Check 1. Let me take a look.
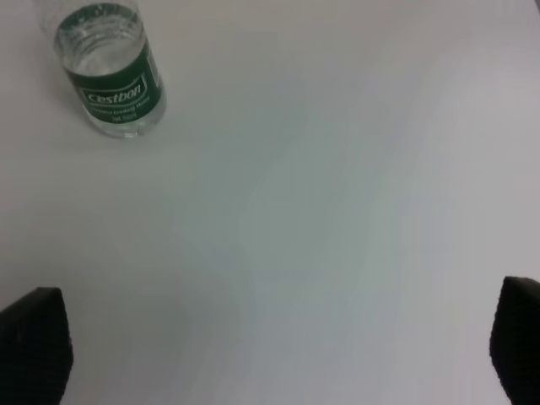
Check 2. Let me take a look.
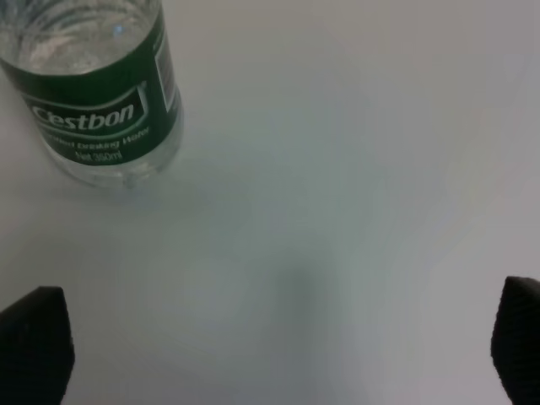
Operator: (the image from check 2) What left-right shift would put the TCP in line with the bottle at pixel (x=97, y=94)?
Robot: Left by 5.3 cm.
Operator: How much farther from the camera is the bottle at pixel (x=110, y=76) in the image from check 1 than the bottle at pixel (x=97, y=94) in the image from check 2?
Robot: 15.3 cm.
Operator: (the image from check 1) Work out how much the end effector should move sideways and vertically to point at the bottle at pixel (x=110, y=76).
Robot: Left by 9.2 cm, up by 2.4 cm.
